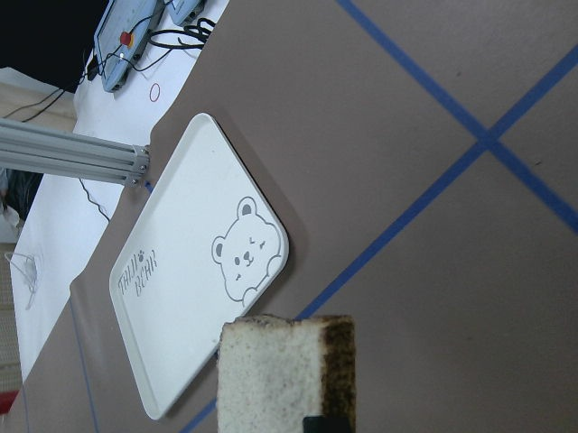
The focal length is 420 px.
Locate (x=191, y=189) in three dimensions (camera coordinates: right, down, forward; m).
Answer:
(-0.136, -0.035, 0.584)

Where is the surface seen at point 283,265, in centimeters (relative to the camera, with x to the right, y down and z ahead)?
(-0.6, 5.4, 44.0)

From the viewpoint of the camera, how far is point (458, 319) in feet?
1.038

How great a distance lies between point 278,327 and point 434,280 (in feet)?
0.729

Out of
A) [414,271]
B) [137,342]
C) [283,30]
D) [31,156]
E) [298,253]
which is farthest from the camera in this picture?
[137,342]

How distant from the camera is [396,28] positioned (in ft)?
1.234

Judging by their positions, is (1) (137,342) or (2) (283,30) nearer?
(2) (283,30)

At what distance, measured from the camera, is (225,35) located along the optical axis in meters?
0.563

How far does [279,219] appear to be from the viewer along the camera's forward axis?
46.0 centimetres

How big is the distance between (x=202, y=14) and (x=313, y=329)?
0.763 metres

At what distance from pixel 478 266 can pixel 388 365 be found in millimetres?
114

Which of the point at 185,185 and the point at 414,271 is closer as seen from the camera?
the point at 414,271

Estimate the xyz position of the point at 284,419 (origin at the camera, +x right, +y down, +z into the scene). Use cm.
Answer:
(-0.1, 6.4, 13.1)

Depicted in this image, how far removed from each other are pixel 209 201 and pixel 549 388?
1.361 ft

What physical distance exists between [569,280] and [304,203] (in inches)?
9.50

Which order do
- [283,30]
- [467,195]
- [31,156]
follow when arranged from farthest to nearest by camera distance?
[31,156]
[283,30]
[467,195]

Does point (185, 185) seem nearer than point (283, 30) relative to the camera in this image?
No

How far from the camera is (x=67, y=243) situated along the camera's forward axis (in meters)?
1.113

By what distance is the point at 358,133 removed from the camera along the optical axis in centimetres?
39.6

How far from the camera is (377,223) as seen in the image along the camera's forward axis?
37.4 centimetres

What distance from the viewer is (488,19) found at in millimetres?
320

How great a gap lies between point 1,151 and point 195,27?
398 millimetres

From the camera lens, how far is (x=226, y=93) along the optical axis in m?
0.550
